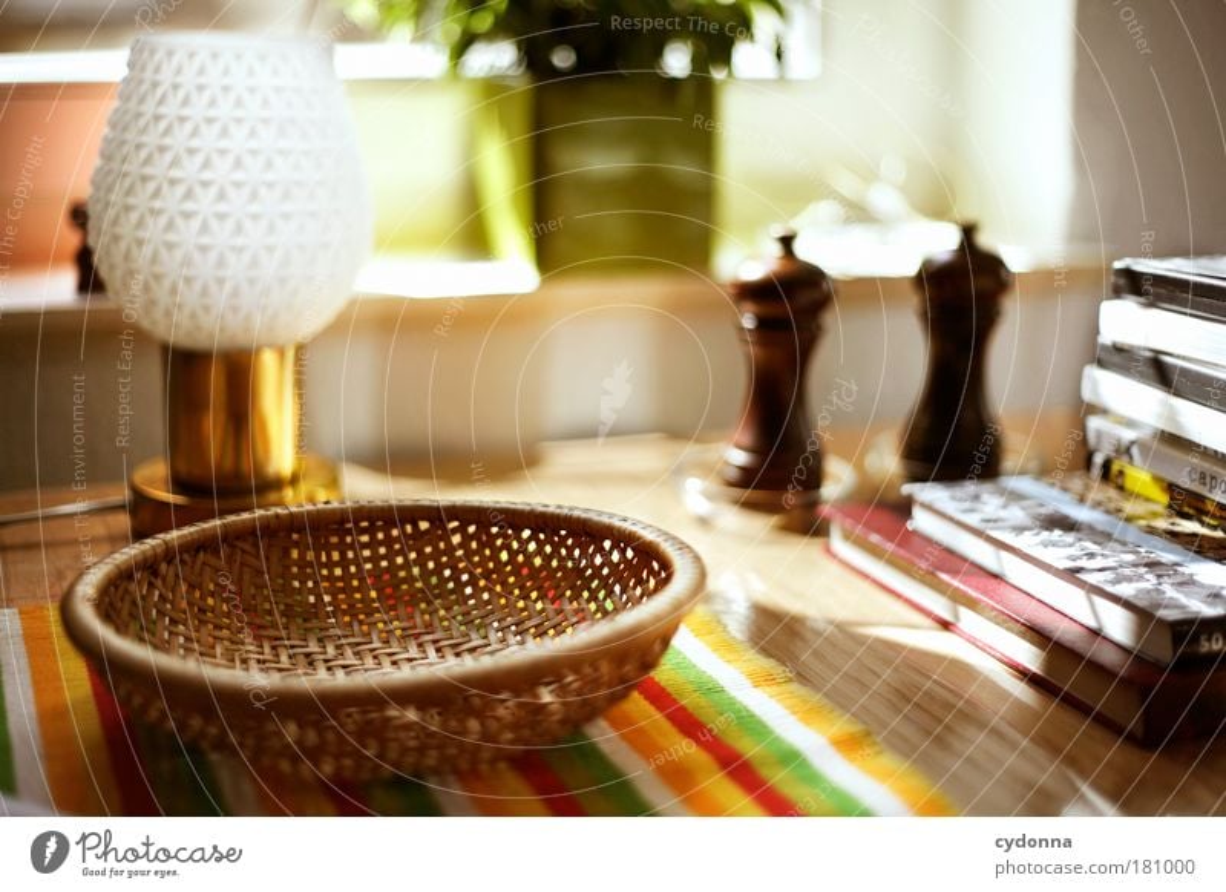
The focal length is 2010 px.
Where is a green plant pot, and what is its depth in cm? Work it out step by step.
Location: (622, 170)
Edges: (604, 265), (641, 75)
Size in pixels = √((641 - 604)² + (265 - 75)²) = 194 px
Actual size ≈ 13.0 cm
Depth = focal length · actual size / size in pixels = 2010 · 13.0 / 194 = 134.7 cm
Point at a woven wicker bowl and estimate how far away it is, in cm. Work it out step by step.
Location: (385, 630)
Edges: (77, 644), (693, 603)
Size in pixels = √((693 - 77)² + (644 - 603)²) = 617 px
Actual size ≈ 28.3 cm
Depth = focal length · actual size / size in pixels = 2010 · 28.3 / 617 = 92.2 cm
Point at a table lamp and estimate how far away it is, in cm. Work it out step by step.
Location: (227, 253)
Edges: (227, 511), (232, 37)
Size in pixels = √((232 - 227)² + (511 - 37)²) = 474 px
Actual size ≈ 24.9 cm
Depth = focal length · actual size / size in pixels = 2010 · 24.9 / 474 = 105.6 cm
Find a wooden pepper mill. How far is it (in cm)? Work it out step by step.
Location: (777, 379)
Edges: (771, 508), (783, 229)
Size in pixels = √((783 - 771)² + (508 - 229)²) = 279 px
Actual size ≈ 16.2 cm
Depth = focal length · actual size / size in pixels = 2010 · 16.2 / 279 = 116.7 cm
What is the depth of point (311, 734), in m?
0.790
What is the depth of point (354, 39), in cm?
137.0
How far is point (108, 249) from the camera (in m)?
1.068
